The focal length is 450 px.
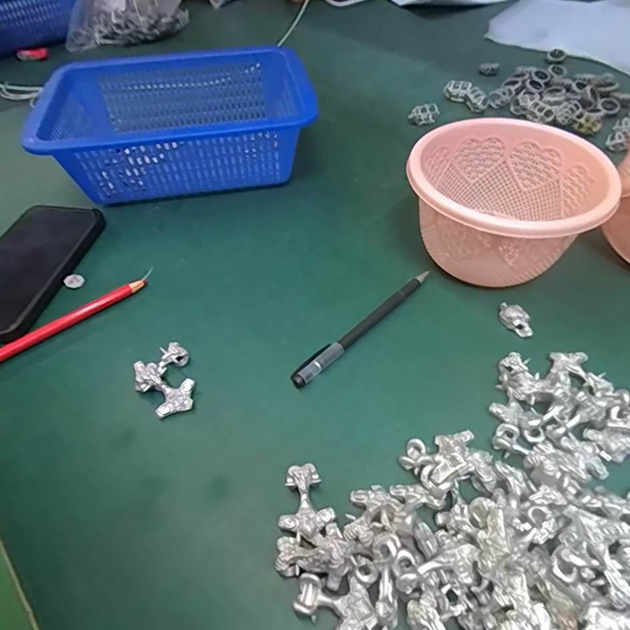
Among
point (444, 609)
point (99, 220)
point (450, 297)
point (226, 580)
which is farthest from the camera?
point (99, 220)

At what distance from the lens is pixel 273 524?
25.4 cm

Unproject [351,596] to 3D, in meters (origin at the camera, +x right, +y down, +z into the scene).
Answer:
(0.018, 0.138, 0.219)

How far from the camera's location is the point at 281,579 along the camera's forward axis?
237mm

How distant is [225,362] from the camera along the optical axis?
33.2 centimetres

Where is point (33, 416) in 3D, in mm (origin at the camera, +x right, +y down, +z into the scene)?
(-191, 69, 303)

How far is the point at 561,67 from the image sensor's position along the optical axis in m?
0.621

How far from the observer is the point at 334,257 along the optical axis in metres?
0.404

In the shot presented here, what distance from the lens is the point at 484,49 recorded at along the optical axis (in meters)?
0.681

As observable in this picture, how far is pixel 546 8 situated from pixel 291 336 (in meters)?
0.748

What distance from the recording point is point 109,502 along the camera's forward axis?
0.877 ft

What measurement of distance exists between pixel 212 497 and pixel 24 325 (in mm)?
199

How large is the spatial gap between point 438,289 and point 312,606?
0.248m

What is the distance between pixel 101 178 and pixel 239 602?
368 millimetres

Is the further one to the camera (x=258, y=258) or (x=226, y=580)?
(x=258, y=258)

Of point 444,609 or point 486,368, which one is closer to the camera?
point 444,609

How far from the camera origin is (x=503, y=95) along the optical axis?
57.3 centimetres

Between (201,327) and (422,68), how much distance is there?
0.544 m

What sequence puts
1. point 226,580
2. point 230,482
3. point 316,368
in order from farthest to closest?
point 316,368
point 230,482
point 226,580

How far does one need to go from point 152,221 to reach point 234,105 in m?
0.195

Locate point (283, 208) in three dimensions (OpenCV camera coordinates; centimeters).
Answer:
(-3.1, -10.6, 44.3)

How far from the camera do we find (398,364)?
329 millimetres

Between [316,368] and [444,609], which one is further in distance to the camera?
[316,368]
